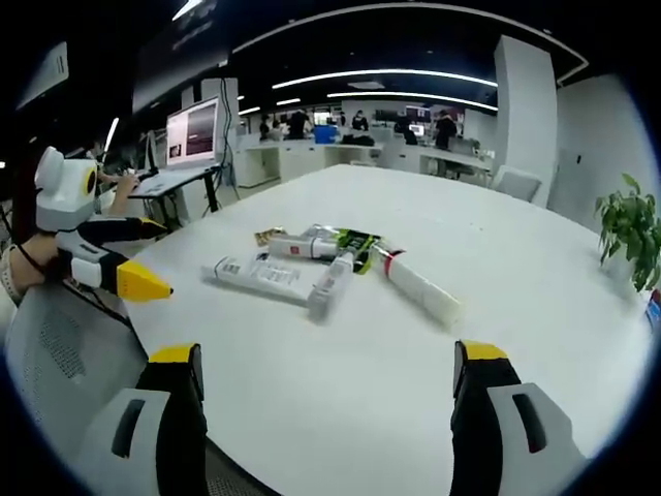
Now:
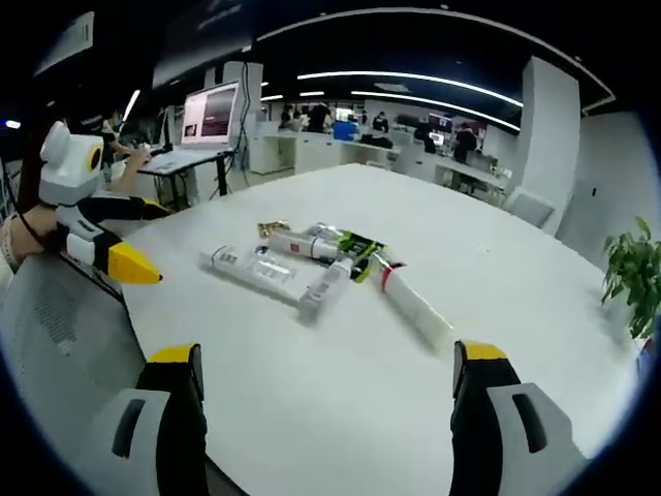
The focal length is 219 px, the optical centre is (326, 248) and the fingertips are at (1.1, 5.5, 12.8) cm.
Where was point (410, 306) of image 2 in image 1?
[416, 290]
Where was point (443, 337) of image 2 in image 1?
[451, 312]
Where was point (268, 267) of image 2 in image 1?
[271, 271]
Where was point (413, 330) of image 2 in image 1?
[421, 310]
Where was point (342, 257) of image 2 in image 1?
[342, 253]
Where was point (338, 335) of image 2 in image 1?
[349, 326]
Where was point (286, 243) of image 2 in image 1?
[286, 247]
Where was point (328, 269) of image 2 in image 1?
[331, 265]
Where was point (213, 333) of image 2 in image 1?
[220, 341]
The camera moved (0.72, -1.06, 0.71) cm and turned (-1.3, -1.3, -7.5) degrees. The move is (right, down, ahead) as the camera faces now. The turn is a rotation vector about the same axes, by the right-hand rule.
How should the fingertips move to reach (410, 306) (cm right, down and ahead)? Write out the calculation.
Same point in image 1: (416, 290)
Lens distortion: small
With the camera's turn undone = (416, 290) rotated by (1.3, 1.3, 7.5) degrees = (415, 297)
Parallax in y = 297 − 306 = -9 px, too small to triangulate
Depth by eye ≈ 25.6 cm
Right of the camera ≈ 10.6 cm
Down from the camera ≈ 7.3 cm
From the fingertips = (right, down, depth) − fingertips = (10.6, 7.3, 25.6) − (1.1, 5.5, 12.8) = (9.5, 1.8, 12.8) cm
If I closed now, would that point be between the fingertips? no
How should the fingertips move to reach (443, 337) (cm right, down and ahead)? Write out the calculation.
Same point in image 1: (451, 312)
Lens distortion: too large to triangulate
Depth by eye ≈ 21.0 cm
Right of the camera ≈ 13.3 cm
Down from the camera ≈ 10.1 cm
From the fingertips = (right, down, depth) − fingertips = (13.3, 10.1, 21.0) − (1.1, 5.5, 12.8) = (12.2, 4.6, 8.2) cm
If I closed now, would that point be between the fingertips? no
